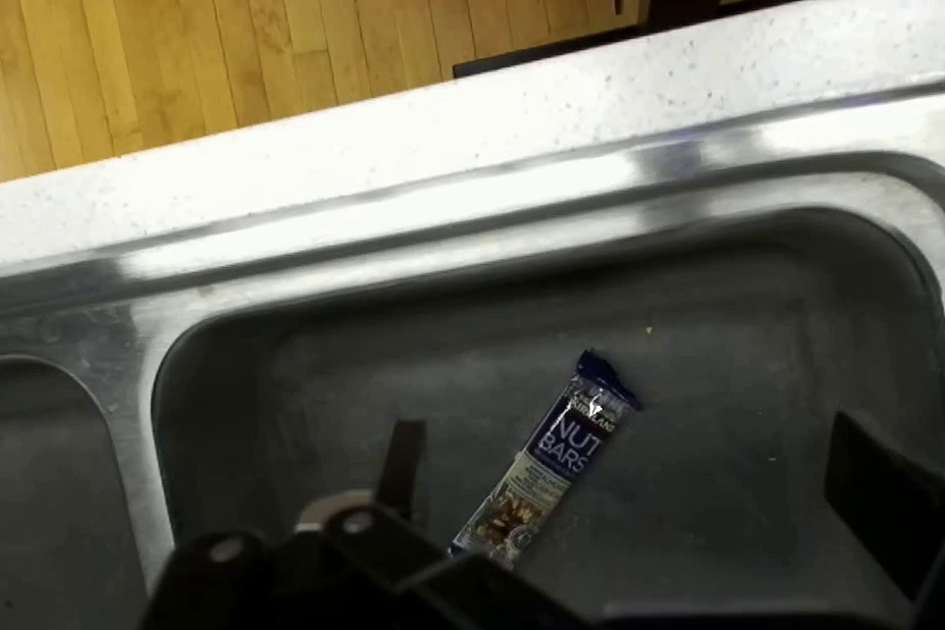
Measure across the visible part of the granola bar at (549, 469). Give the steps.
True size ~ 3.7 cm
Endpoints: (520, 449), (571, 485)
Apparent size = sqrt((571 - 520)**2 + (485 - 449)**2) = 62 px
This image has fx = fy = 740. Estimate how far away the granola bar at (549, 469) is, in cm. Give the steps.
Distance = focal length * true size / apparent size = 740 * 3.7 / 62 = 44.2 cm
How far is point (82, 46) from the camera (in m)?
1.27
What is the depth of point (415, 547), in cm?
10.6
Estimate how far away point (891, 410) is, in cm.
36.1
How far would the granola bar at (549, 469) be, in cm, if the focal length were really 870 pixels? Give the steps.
Distance = focal length * true size / apparent size = 870 * 3.7 / 62 = 51.9 cm
